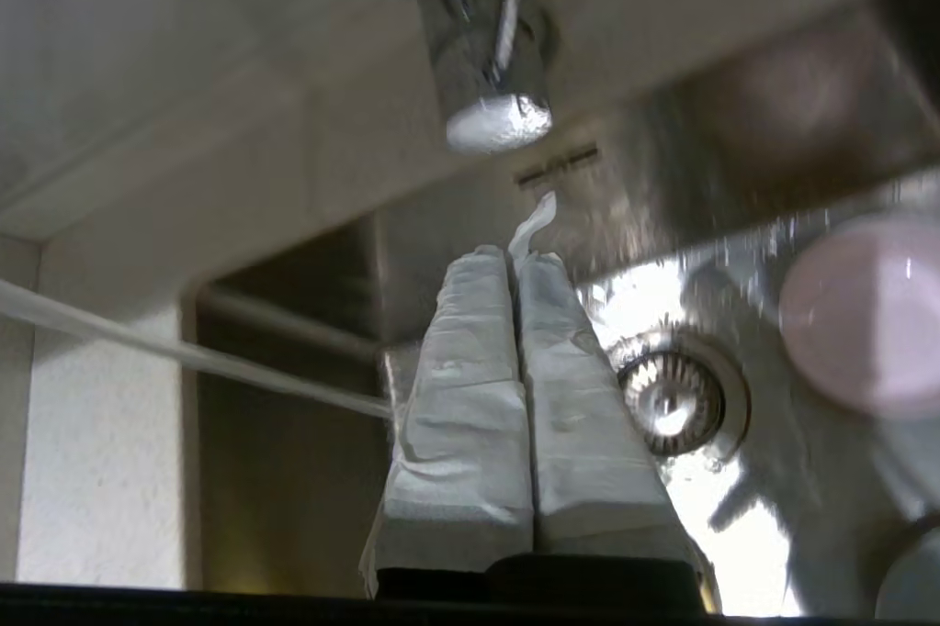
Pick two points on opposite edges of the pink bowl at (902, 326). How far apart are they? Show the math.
True size ~ 13.9 cm
Opposite edges: (891, 212), (912, 419)
Apparent size = sqrt((912 - 891)**2 + (419 - 212)**2) = 208 px
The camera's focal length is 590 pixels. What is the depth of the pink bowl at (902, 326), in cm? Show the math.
Distance from the camera = focal length * true size / apparent size = 590 * 13.9 / 208 = 39.4 cm
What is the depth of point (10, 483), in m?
0.403
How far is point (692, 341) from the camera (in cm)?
44.2
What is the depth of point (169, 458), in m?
0.354
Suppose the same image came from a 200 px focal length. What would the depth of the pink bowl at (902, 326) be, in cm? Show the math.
Distance from the camera = focal length * true size / apparent size = 200 * 13.9 / 208 = 13.4 cm
